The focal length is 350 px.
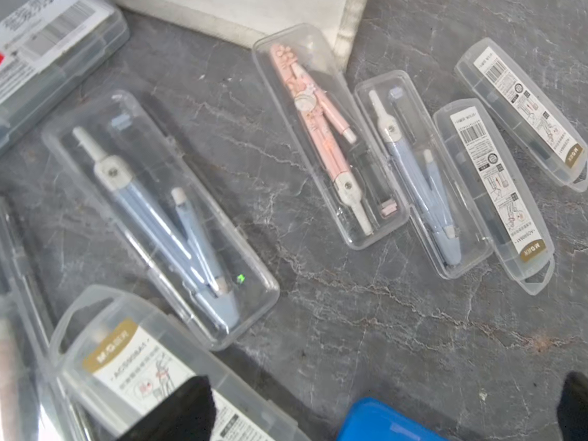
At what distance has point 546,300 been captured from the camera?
0.754 feet

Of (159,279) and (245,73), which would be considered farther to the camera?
(245,73)

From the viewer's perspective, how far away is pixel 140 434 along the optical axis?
0.085 meters

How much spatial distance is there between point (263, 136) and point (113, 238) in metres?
0.100

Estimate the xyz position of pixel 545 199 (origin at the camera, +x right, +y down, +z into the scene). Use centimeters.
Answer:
(20.5, -1.6, 24.7)

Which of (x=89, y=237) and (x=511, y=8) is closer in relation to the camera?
(x=89, y=237)

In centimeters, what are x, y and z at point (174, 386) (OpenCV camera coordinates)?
(-5.5, 7.5, 19.4)

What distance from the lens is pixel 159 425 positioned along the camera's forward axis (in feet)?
0.290

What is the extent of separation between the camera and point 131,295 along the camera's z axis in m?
0.214

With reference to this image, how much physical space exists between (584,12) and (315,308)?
0.383 metres

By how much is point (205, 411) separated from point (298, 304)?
11.6 centimetres

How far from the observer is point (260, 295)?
217 millimetres

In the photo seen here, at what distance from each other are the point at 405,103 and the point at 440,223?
0.087 m

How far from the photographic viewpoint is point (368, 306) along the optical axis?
0.727 feet

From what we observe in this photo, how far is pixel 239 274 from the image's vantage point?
21.8cm

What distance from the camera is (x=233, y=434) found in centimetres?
19.1

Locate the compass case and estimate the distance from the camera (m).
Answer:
[161,217], 0.219 m

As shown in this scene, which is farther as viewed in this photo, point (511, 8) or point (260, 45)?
point (511, 8)
